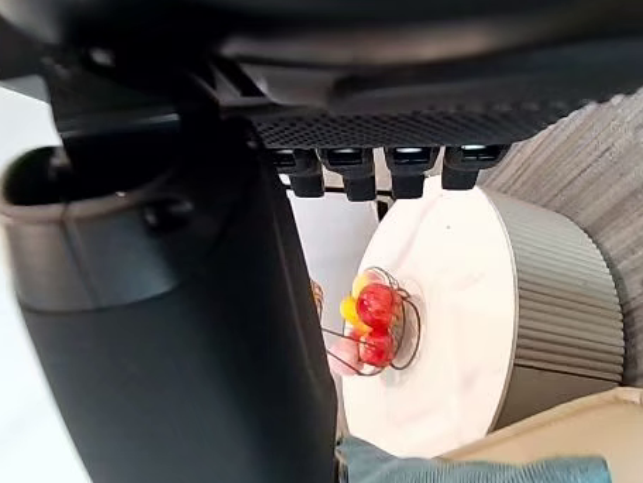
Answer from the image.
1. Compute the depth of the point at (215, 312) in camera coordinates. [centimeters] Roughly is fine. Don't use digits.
Six centimetres.
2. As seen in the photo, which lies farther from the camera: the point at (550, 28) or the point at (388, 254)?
The point at (388, 254).
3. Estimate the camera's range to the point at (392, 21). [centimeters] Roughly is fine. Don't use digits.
Five centimetres.
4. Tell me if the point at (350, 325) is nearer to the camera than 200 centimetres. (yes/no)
Yes.
